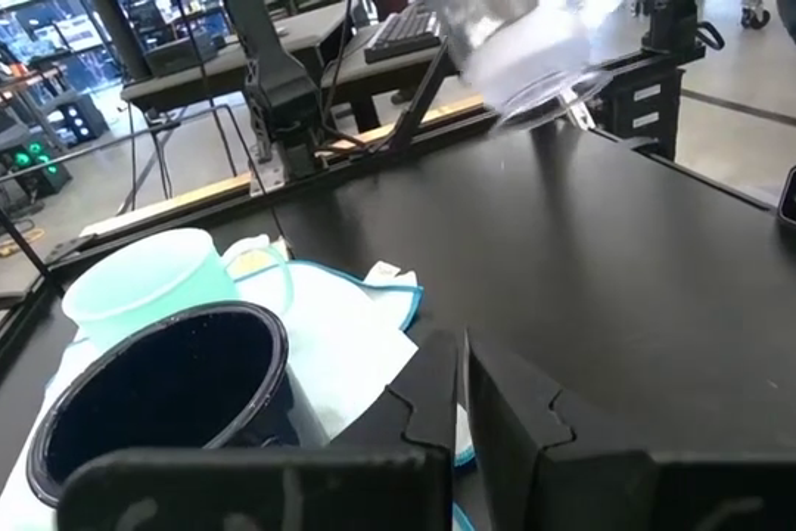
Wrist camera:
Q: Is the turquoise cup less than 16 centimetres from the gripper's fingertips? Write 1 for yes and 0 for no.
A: 0
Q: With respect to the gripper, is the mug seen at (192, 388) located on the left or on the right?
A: Left
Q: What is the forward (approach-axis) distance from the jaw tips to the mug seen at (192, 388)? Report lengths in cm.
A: 10.6 centimetres
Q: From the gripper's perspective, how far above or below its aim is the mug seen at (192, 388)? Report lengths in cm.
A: 8.2 centimetres down
